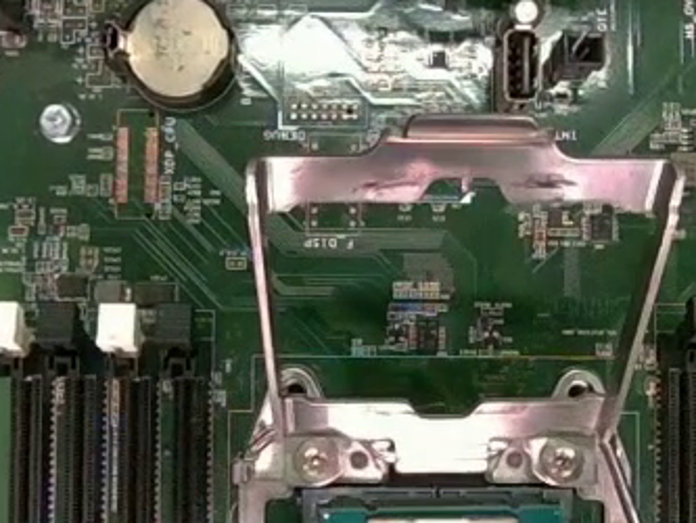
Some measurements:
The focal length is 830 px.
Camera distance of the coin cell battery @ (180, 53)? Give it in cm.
16.1 centimetres.
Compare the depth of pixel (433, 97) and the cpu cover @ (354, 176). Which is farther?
Pixel (433, 97).
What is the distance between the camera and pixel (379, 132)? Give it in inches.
6.5 inches.
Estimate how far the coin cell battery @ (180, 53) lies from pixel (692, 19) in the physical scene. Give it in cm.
10.2 centimetres.
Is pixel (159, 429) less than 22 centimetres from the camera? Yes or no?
Yes.
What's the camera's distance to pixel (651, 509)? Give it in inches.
6.1 inches.
